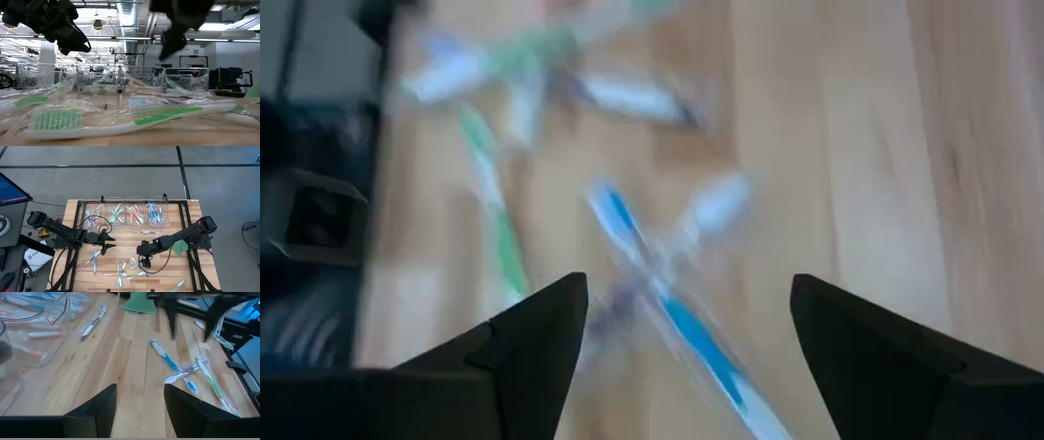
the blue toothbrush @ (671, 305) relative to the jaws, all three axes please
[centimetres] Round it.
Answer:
0 to the left / 5 down / 7 forward
